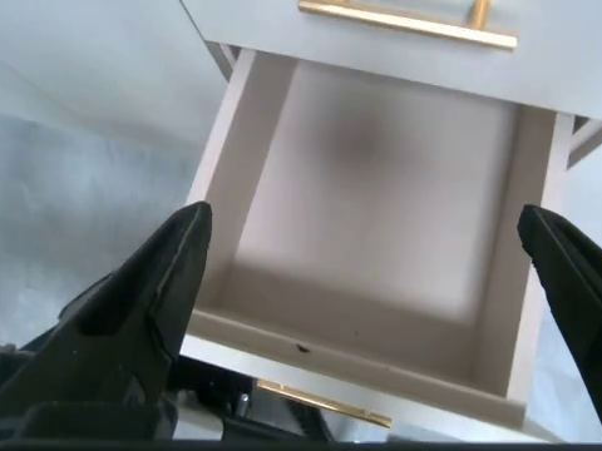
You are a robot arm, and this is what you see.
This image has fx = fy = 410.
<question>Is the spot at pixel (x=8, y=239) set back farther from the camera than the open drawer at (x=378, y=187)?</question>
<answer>Yep.</answer>
